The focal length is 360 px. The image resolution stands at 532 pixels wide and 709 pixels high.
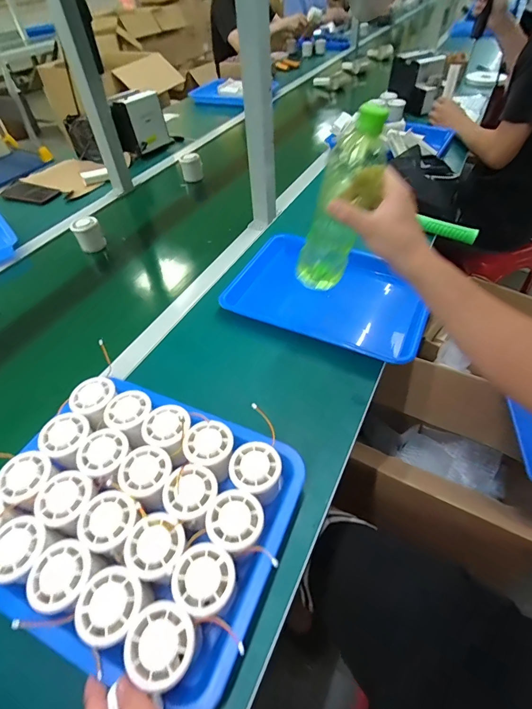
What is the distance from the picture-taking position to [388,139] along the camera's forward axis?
1.005 meters

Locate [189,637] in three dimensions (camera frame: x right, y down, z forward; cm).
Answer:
(-6.4, 23.8, 30.6)

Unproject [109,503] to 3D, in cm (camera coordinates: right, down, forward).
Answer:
(-16.5, 15.7, 38.3)

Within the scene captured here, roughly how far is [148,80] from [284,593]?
1983 mm

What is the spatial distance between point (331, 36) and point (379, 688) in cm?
270.5

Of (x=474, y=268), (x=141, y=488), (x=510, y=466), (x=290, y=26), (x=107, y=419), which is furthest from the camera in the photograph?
(x=290, y=26)

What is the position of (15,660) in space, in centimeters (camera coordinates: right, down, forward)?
(-23.9, 29.2, 34.6)

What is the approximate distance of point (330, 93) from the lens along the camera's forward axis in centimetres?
159.9

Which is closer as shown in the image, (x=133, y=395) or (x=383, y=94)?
(x=133, y=395)

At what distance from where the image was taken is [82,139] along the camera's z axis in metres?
1.125

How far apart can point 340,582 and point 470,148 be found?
1309 mm

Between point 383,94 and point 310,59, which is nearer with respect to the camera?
point 383,94

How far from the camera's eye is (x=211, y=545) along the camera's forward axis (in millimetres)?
352

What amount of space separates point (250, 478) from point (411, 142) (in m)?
1.021

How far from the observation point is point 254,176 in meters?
0.776

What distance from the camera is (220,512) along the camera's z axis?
0.370 meters

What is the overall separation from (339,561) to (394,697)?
0.157 meters

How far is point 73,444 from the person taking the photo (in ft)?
1.412

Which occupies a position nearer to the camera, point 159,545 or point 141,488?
point 159,545

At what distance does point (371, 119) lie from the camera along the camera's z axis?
1.231ft

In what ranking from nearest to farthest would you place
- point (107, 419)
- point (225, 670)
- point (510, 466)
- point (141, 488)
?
point (225, 670) < point (141, 488) < point (107, 419) < point (510, 466)

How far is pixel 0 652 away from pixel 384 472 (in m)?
0.654

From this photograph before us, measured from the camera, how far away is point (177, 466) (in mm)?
406
